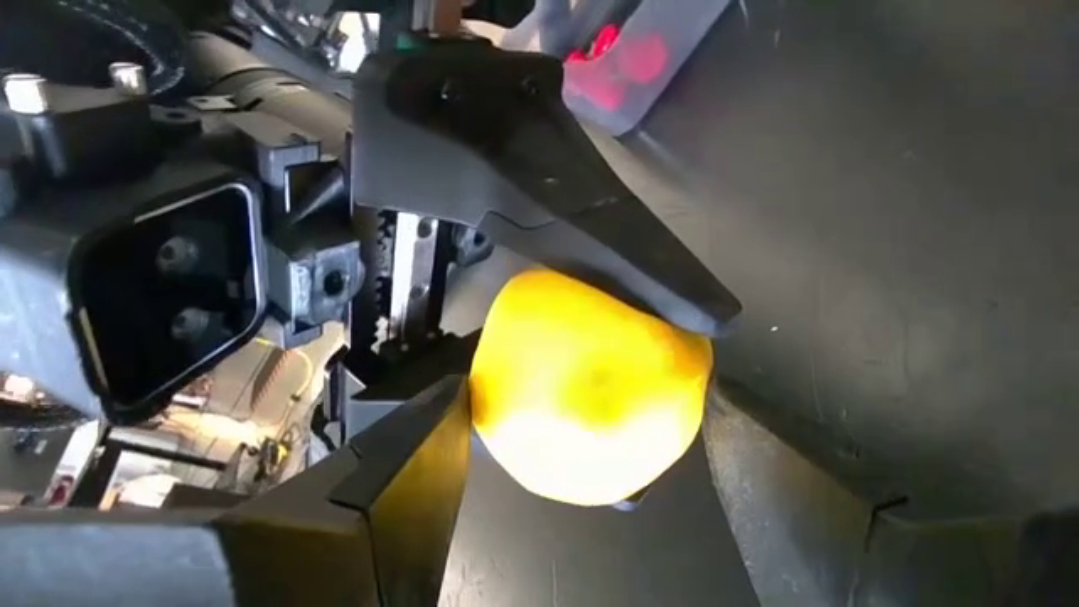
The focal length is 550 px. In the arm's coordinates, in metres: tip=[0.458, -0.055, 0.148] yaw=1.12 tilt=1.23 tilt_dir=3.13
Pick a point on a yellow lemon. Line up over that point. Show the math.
Yellow lemon: pixel (590, 373)
Where the gripper would land: (593, 403)
Gap right in the picture ≈ 0.011 m
Gap up in the picture ≈ -0.002 m
Picture right, in the arm's axes = (cos(yaw), sin(yaw)) = (cos(1.12), sin(1.12)) = (0.436, 0.900)
Picture up, in the arm's axes = (-sin(yaw), cos(yaw)) = (-0.900, 0.436)
Move = gap right · picture right + gap up · picture up = 0.011 · (0.436, 0.900) + (-0.002) · (-0.900, 0.436) = (0.007, 0.009) m
Target = tip + move = (0.458, -0.055) + (0.007, 0.009) = (0.465, -0.046) m
Distance to move = √(0.007² + 0.009²) = 0.011 m
Already lined up (within 0.02 m)? 0.011 < 0.02, so yes
